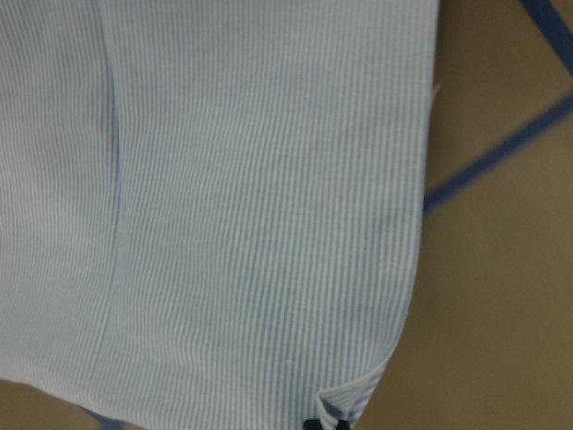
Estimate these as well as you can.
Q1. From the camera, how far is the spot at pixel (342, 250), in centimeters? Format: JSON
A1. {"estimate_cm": 20.3}

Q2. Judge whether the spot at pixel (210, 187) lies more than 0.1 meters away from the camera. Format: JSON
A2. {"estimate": true}

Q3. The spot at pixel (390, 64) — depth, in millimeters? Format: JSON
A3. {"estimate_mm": 204}

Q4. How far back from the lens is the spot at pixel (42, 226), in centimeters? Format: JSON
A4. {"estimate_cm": 26.6}

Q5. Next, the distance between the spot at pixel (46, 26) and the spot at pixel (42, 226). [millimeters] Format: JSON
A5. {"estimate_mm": 117}

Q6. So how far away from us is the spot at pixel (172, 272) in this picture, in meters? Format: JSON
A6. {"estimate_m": 0.233}

